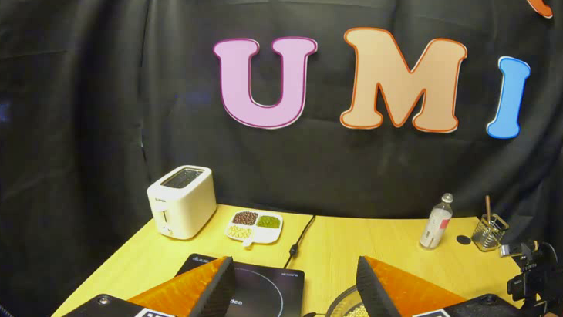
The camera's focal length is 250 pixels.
Q: Can you tell how far the white toaster seen at (181, 202) is from the camera (inches)?
A: The camera is 22.6 inches from the white toaster seen at (181, 202).
Q: checking depth order, the spot at (227, 182) or the spot at (273, 113) nearer the camera?
A: Pretty sure it's the spot at (273, 113).
Q: please estimate depth for the spot at (448, 18)
Answer in inches.
A: It's 17.9 inches away.
Q: Let me check the distance from the spot at (200, 238) to the white toaster seen at (181, 202). Answer in inches.
A: Somewhere around 5.7 inches.
Q: Find the distance between the spot at (166, 142) and the camera. Answer in inches.
A: Maybe 31.7 inches.
Q: The spot at (258, 311) further away than the spot at (200, 238)? True or false?
A: False.
